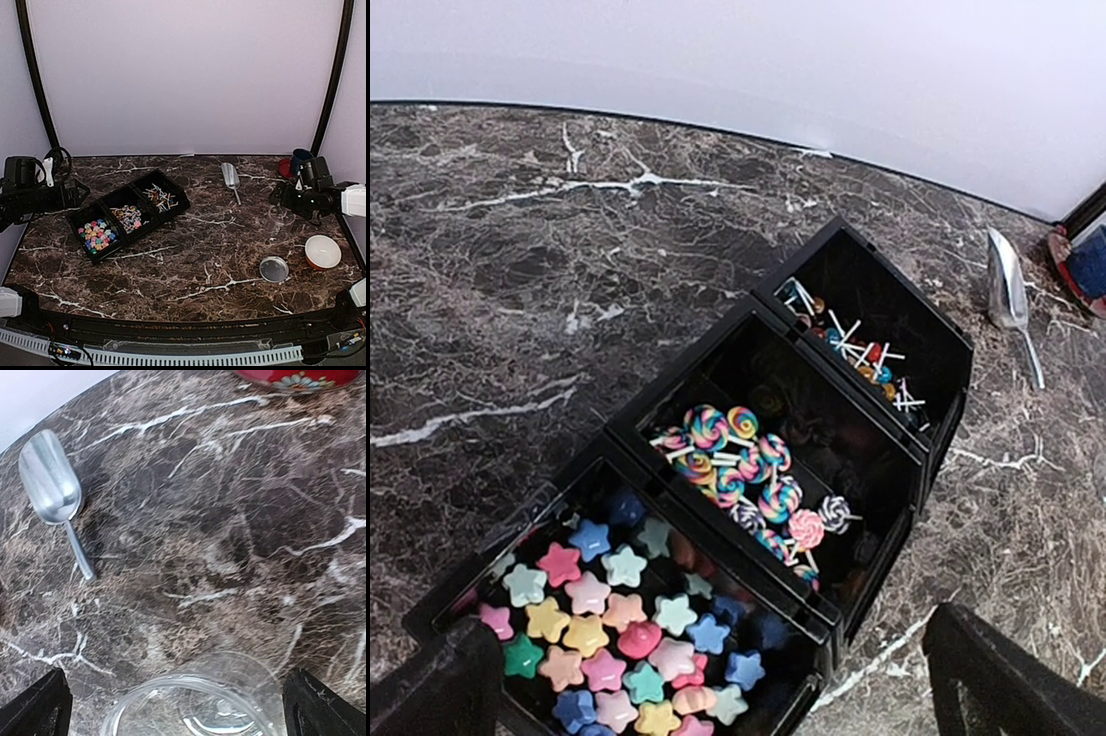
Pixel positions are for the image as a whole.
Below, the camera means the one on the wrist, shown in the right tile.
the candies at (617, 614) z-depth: 9.7 inches.
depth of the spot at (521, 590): 9.1 inches.
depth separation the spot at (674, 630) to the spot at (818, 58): 8.8 inches.
